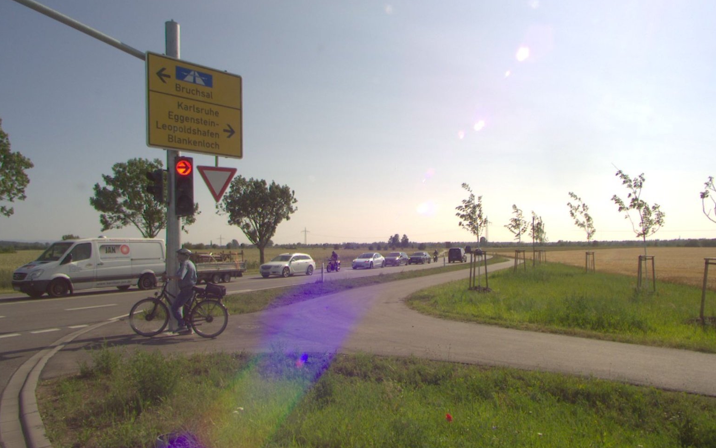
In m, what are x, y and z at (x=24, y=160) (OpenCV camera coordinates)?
(-21.33, -3.85, 29.54)

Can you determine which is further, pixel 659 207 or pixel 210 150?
pixel 659 207

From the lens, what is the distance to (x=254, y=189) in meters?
47.9

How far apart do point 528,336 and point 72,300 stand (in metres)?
14.7

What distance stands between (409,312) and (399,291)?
6775mm

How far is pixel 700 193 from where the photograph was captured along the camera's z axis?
12.3 metres

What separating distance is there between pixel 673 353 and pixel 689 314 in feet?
22.9

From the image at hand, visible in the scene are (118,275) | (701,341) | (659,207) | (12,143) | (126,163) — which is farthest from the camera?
(126,163)

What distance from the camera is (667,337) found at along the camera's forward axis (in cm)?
985

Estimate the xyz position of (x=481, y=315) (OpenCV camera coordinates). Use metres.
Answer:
(3.46, 2.46, 12.53)

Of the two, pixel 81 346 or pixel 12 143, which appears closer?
pixel 81 346

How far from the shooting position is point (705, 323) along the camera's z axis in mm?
11805

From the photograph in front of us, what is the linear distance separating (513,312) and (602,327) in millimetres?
2632

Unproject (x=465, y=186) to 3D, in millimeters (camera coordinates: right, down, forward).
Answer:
(5092, -1699, 21590)

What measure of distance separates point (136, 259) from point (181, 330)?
1321cm

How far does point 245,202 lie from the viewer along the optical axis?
4887cm

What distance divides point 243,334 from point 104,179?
107 ft

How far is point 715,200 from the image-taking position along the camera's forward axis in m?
13.0

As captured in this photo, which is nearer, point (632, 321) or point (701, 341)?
point (701, 341)

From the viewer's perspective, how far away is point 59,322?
10.1 m

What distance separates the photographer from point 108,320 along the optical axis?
10375mm

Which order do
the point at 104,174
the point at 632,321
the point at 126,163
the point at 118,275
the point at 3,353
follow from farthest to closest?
the point at 126,163, the point at 104,174, the point at 118,275, the point at 632,321, the point at 3,353

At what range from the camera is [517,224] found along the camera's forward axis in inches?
1292
